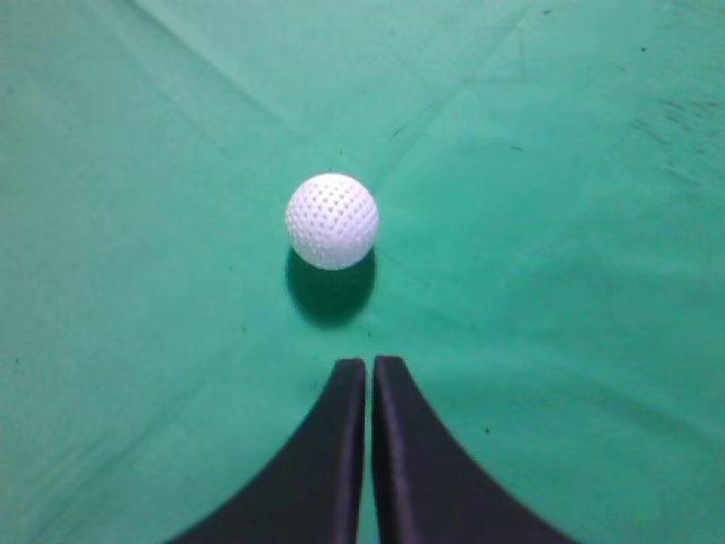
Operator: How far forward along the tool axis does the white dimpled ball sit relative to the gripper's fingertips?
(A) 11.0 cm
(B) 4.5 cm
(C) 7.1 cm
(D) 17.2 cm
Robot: (A) 11.0 cm
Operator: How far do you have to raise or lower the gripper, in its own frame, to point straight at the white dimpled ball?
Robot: 0.6 cm up
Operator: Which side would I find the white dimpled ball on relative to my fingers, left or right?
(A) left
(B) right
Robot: (A) left
